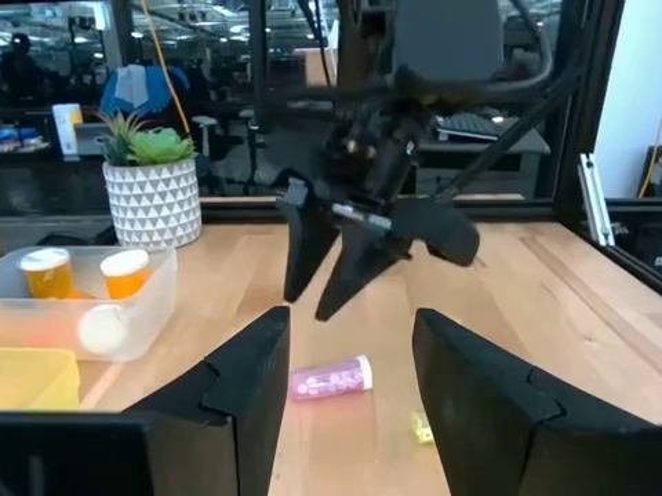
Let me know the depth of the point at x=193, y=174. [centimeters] 67.4
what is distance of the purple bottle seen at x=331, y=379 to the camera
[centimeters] 34.9
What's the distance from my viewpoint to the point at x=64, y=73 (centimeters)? 306.6
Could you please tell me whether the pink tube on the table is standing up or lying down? Lying on its side
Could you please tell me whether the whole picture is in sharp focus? No, the picture is somewhat soft, and parts of the robot arm in the middle look blurred.
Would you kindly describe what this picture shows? Dark gripper fingers in the foreground face a wooden table with a small pink tube, a plastic bin of items and a potted plant, while another black robot arm reaches in and an indoor workspace is visible through the windows behind.
